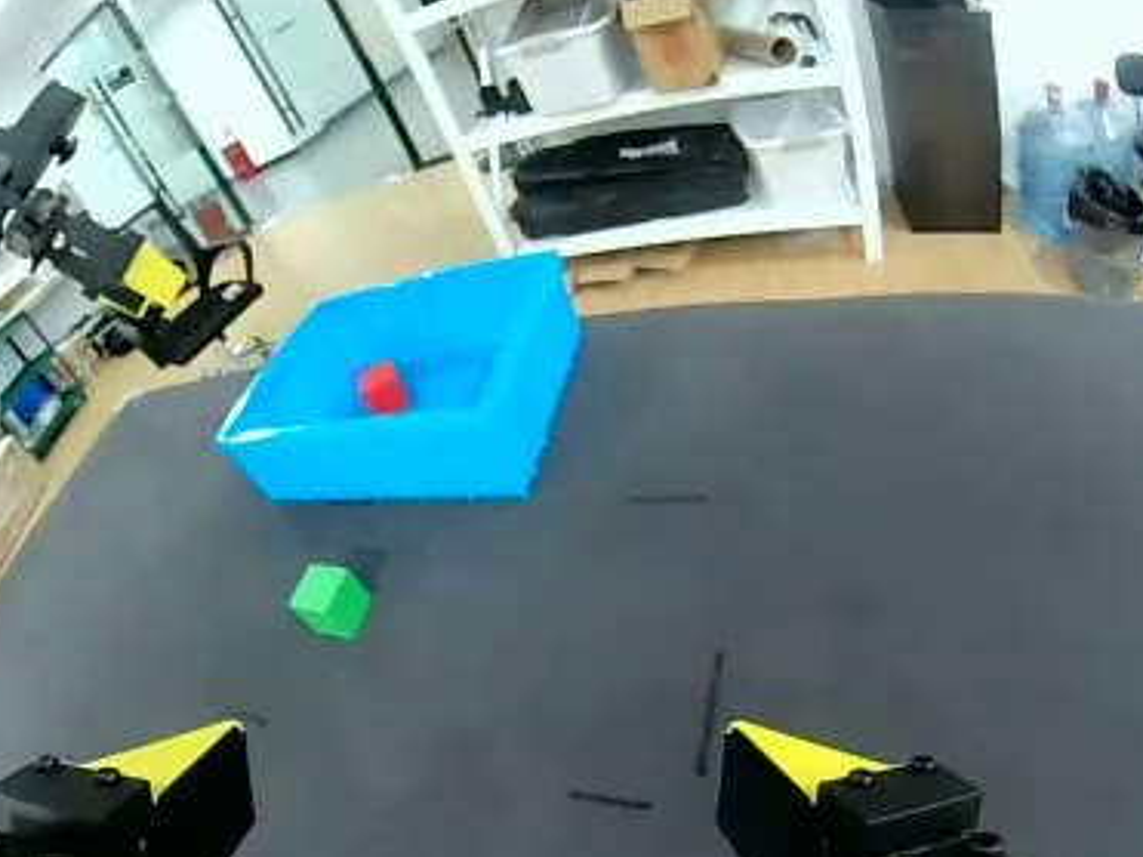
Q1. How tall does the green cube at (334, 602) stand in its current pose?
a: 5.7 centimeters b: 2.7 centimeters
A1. b

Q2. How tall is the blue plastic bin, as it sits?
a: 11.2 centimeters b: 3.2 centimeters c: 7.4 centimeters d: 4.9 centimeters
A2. c

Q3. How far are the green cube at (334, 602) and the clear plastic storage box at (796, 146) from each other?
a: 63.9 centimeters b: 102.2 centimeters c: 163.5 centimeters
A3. c

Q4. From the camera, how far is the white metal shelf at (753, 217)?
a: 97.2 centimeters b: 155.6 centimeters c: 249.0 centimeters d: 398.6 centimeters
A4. b

